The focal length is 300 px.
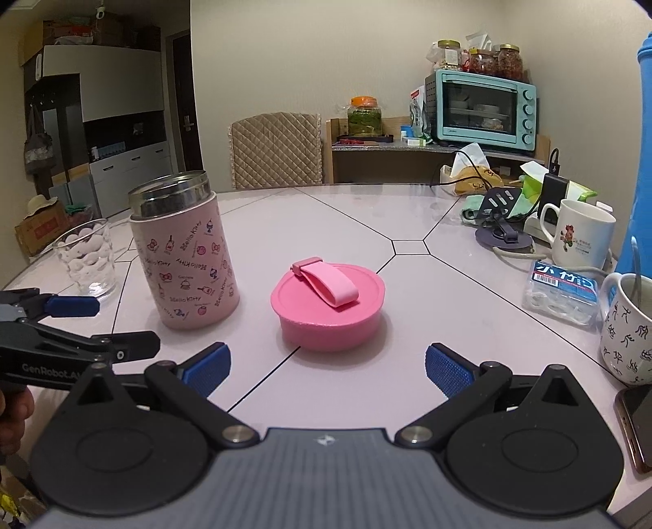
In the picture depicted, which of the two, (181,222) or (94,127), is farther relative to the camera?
(94,127)

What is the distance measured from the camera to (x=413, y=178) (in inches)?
51.72

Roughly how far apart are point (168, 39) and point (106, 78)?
3.211 feet

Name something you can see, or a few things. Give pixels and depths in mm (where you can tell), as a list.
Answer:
- floss-pick box (562, 295): 222 mm
- phone (636, 423)
- chair (275, 151): 1253 mm
- white mug (583, 234): 252 mm
- spoon (636, 270)
- bottle (185, 261): 227 mm

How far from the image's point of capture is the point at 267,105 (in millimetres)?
1280

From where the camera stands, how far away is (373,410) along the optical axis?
180 mm

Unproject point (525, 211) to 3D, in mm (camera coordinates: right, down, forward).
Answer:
(310, -100, 399)

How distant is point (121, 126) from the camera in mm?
2145

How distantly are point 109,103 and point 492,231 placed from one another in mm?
2891

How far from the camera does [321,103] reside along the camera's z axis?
1.247 metres

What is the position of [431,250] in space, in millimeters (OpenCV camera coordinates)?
(130, -31, 369)

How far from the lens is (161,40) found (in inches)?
83.27

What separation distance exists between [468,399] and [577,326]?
0.834 feet

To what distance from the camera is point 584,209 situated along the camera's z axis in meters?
0.281

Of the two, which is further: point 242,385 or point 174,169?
point 174,169

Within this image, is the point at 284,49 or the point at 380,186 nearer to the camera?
the point at 380,186

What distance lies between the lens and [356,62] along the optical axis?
3.725 ft

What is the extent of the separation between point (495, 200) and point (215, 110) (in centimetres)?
144.5
